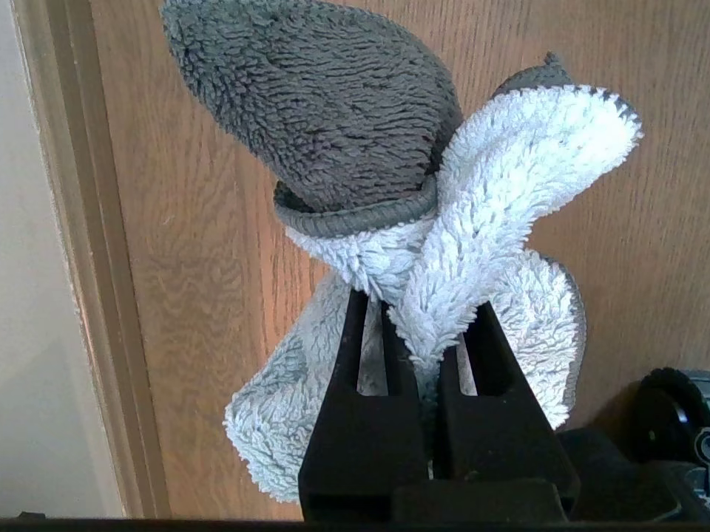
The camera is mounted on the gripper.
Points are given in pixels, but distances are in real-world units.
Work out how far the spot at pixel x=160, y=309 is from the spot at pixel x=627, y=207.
~49.9cm
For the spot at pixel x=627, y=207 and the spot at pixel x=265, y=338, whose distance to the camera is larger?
the spot at pixel x=265, y=338
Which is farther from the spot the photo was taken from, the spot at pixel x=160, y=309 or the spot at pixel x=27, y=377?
the spot at pixel x=160, y=309
